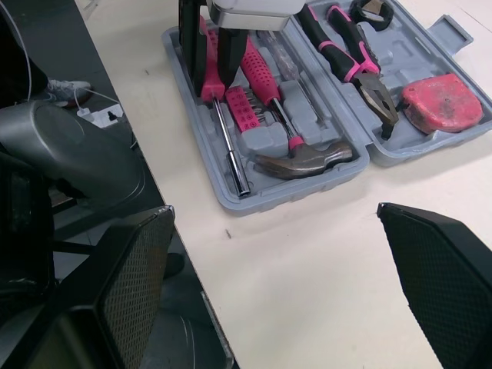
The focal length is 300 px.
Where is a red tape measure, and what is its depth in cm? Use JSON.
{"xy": [442, 102], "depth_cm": 24.9}
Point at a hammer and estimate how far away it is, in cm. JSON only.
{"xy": [304, 163], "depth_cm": 22.9}
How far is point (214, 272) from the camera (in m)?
0.205
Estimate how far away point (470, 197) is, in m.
0.232
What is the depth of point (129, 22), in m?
0.328
